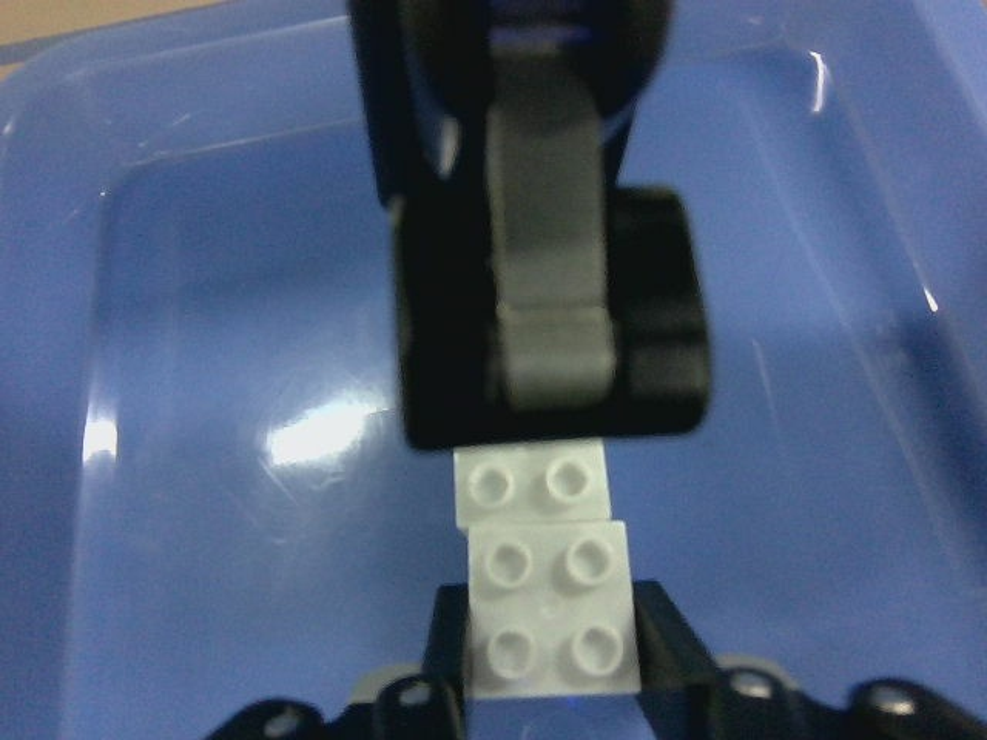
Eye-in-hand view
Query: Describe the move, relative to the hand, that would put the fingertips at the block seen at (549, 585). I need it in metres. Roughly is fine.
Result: Left 0.00 m, up 0.02 m and back 0.02 m.
